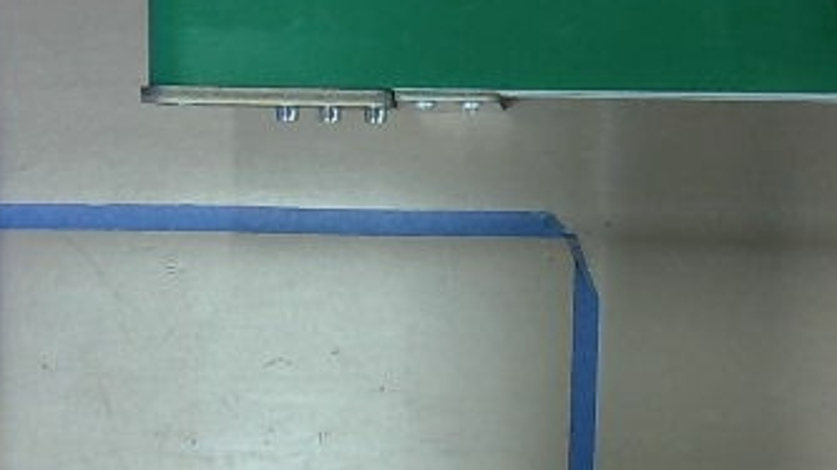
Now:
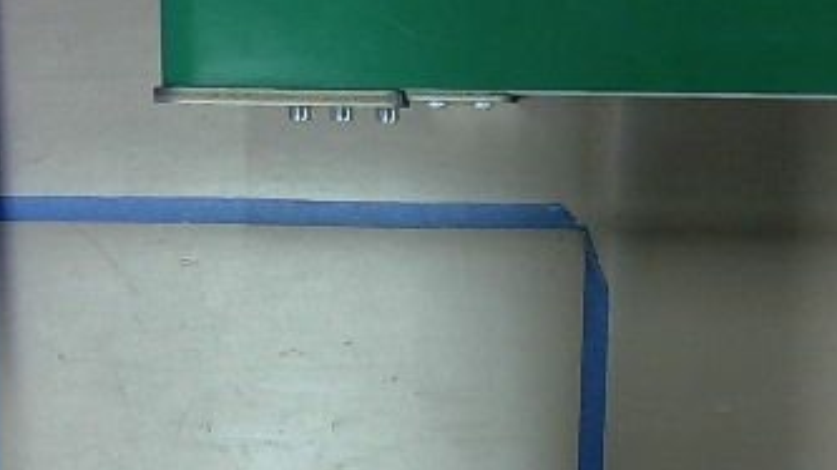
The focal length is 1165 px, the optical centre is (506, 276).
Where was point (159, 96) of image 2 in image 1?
[146, 96]
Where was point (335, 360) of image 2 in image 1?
[322, 370]
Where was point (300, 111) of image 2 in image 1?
[287, 111]
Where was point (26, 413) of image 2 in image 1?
[8, 424]
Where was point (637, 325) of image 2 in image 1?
[626, 334]
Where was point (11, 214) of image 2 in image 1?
out of view
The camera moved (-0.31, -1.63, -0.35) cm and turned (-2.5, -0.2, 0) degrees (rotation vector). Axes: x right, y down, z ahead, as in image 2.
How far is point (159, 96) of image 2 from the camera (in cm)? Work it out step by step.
Match in image 1: (146, 96)
Lens distortion: small
With the camera's turn undone = (146, 96) rotated by (2.5, 0.2, 0) degrees = (148, 44)
Disparity in y = 44 - 96 = -52 px
Pixels from centre = 44 - 276 = -232 px
Depth = (focal length * move down - pixels from centre * move ahead) / disparity = (1165 * (-1.63) - (-232) * (-0.35)) / (-52) = (-1898.95 - 81.2) / (-52) = -1980.15 / (-52) = 38.1 cm
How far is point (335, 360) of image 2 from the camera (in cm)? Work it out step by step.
Match in image 1: (322, 370)
Lens distortion: small
With the camera's turn undone = (322, 370) rotated by (2.5, 0.2, 0) degrees = (327, 319)
Disparity in y = 319 - 360 = -41 px
Pixels from centre = 319 - 276 = 43 px
Depth = (focal length * move down - pixels from centre * move ahead) / disparity = (1165 * (-1.63) - 43 * (-0.35)) / (-41) = (-1898.95 - (-15.05)) / (-41) = -1883.9 / (-41) = 45.9 cm
